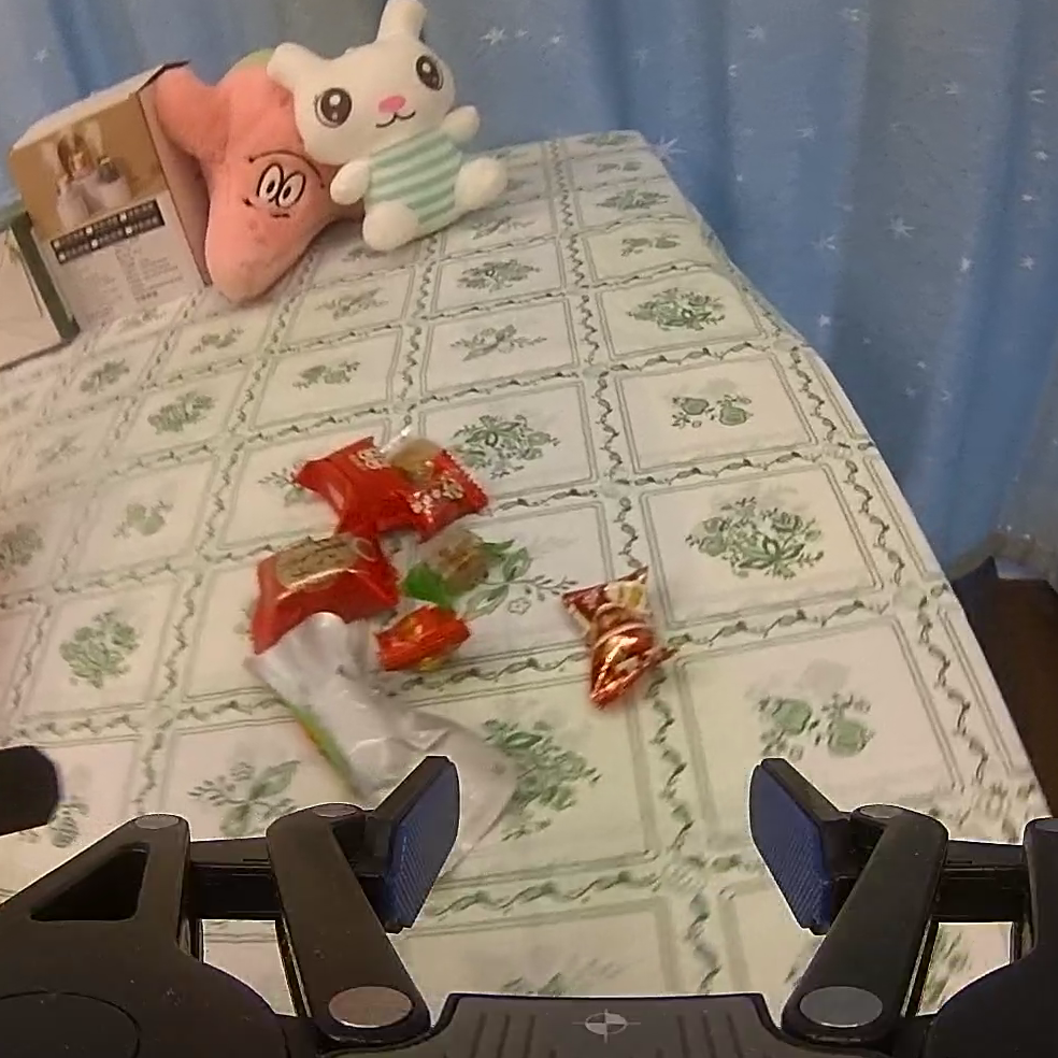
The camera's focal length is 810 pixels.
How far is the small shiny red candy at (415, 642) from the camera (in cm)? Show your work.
Real size ~ 3.4 cm
Edges: (379, 660), (462, 619)
Size in pixels = sqrt((462 - 379)**2 + (660 - 619)**2) = 93 px
Depth = focal length * real size / size in pixels = 810 * 3.4 / 93 = 29.6 cm
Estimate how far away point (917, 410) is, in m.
0.906
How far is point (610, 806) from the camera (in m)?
0.257
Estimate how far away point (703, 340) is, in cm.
41.8
